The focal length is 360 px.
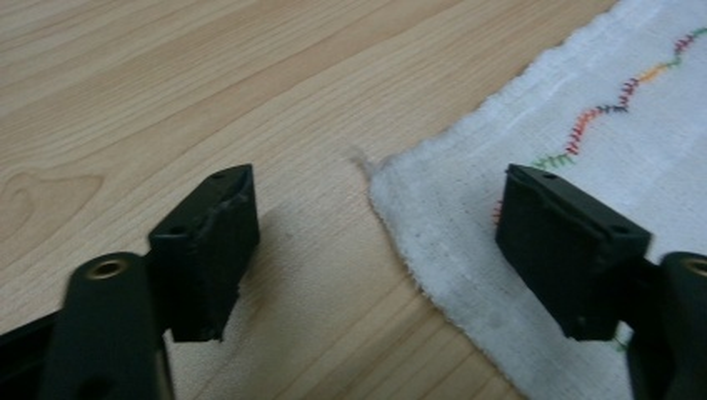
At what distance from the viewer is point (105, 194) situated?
10.8 centimetres

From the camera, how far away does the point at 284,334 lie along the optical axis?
93 mm

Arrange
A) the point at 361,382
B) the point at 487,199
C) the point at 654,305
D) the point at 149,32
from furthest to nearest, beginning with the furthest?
the point at 149,32 > the point at 487,199 > the point at 361,382 > the point at 654,305

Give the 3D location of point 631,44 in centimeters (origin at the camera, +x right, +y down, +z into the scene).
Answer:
(10.9, -6.1, 14.0)

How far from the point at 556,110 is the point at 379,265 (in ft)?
0.276

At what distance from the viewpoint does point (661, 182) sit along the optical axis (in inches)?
4.50

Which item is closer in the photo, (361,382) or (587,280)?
(587,280)

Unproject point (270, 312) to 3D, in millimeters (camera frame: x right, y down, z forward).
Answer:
(-22, 29, 95)

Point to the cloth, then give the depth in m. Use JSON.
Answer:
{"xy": [474, 157], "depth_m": 0.116}

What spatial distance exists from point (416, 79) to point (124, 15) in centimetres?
11.6

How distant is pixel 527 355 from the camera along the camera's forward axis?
0.301 ft

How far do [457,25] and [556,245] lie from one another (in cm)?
10.4

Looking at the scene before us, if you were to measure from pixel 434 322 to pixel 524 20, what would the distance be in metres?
0.125

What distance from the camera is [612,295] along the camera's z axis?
66mm

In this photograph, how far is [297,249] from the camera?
102 millimetres

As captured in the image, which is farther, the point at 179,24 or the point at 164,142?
the point at 179,24

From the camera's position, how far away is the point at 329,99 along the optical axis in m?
0.125

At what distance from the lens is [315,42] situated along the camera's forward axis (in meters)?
0.136
